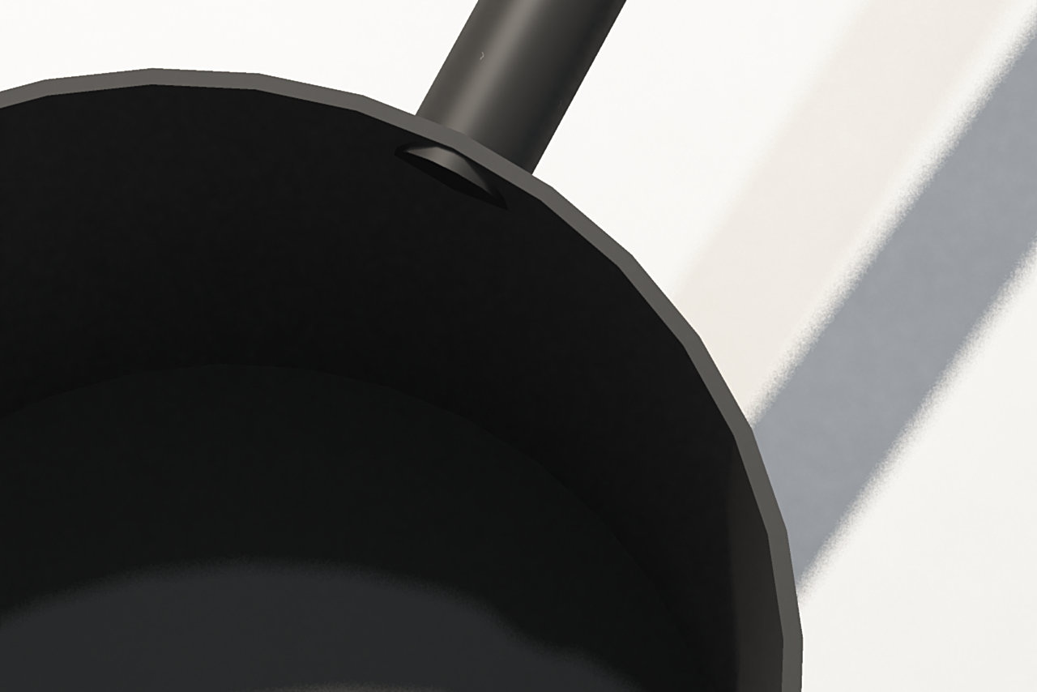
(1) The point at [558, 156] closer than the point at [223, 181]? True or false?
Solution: false
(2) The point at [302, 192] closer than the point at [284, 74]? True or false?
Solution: true
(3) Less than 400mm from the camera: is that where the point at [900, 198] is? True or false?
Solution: false
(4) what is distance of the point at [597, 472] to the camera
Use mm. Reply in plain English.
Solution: The depth is 617mm.
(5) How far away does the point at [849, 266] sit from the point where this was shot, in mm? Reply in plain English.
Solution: The depth is 659mm.
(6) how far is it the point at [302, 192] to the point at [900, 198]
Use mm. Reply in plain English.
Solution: 142mm
